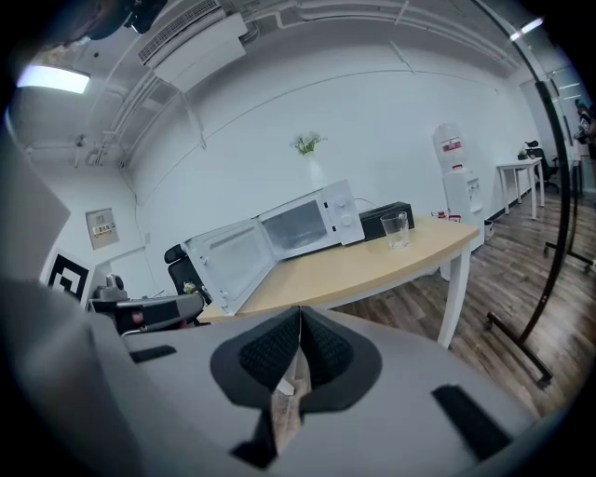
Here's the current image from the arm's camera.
| range to the surface at (291, 185) (centimetres) | 126.6 |
| the surface at (329, 255) distance from lens (centimetres) | 55.6 |
| the surface at (208, 131) range from camera (centimetres) | 123.2 |
